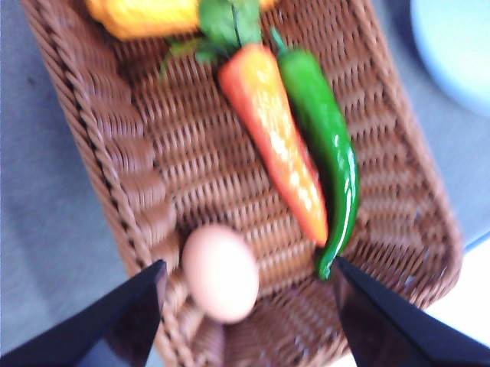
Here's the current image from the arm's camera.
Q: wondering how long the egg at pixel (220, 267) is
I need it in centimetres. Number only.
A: 6.0
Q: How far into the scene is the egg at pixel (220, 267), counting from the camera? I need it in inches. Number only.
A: 7.9
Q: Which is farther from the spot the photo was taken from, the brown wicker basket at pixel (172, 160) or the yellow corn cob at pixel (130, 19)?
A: brown wicker basket
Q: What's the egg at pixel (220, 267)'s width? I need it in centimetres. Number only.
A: 4.2
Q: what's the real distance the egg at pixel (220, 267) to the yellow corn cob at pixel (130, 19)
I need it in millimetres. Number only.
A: 151
